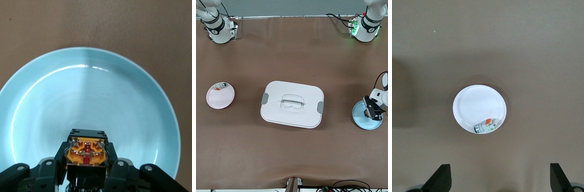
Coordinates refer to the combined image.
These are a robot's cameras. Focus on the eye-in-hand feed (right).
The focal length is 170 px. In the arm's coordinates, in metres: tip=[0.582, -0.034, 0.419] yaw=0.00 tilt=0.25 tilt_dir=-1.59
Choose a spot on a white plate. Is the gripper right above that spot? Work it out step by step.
White plate: at (474, 106)
Spot straight below the gripper: (507, 78)
Error right in the picture ≈ -0.118 m
Error up in the picture ≈ -0.098 m
Picture right, in the arm's axes = (cos(yaw), sin(yaw)) = (cos(0.00), sin(0.00)) = (1.000, 0.000)
Picture up, in the arm's axes = (-sin(yaw), cos(yaw)) = (0.000, 1.000)
Move = error right × picture right + error up × picture up = -0.118 × (1.000, 0.000) + (-0.098) × (0.000, 1.000) = (-0.118, -0.098) m
New position = tip + move = (0.582, -0.034) + (-0.118, -0.098) = (0.464, -0.132) m
Length of the move = √((-0.118)² + (-0.098)²) = 0.153 m
Lined up (within 0.02 m)? 0.153 ≥ 0.02, so no
